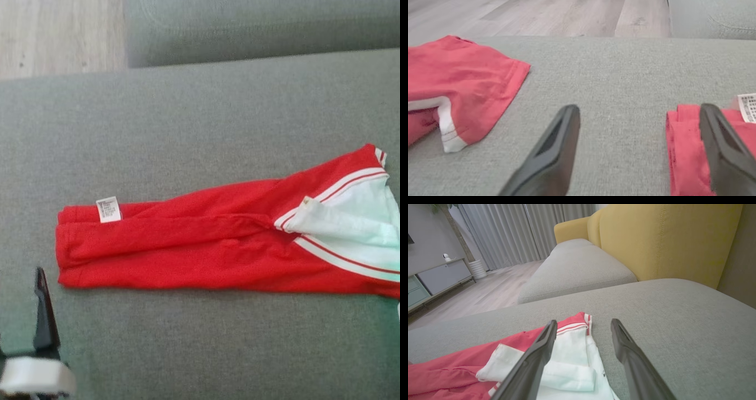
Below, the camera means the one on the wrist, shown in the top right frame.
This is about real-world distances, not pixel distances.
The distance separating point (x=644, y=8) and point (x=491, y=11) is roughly 0.86 metres.
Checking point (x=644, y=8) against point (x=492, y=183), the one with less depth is point (x=492, y=183).
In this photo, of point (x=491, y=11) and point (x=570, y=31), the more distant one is point (x=491, y=11).
